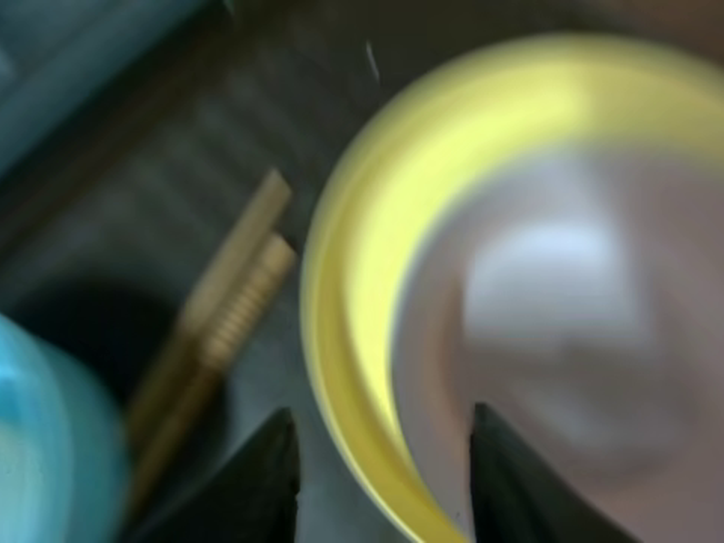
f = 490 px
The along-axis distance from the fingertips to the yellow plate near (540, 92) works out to 0.12m.
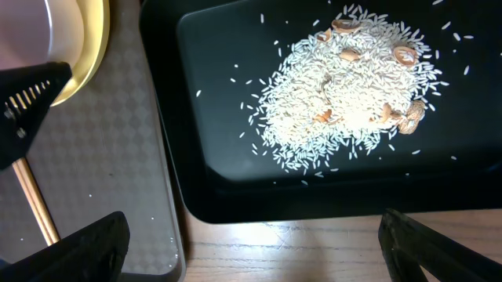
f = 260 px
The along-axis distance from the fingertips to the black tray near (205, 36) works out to 0.16m.
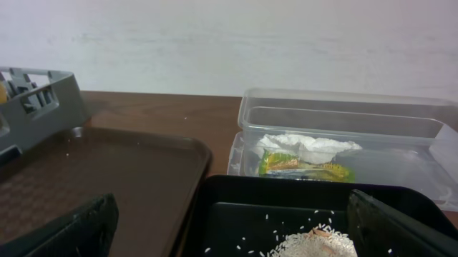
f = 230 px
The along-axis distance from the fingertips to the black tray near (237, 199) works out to 0.17m.
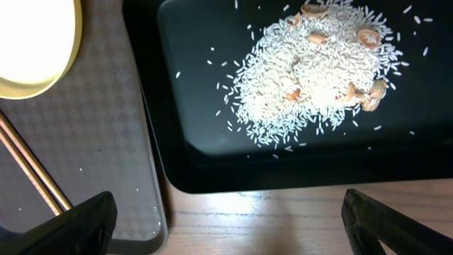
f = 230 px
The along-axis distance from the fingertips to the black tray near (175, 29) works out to 0.16m.
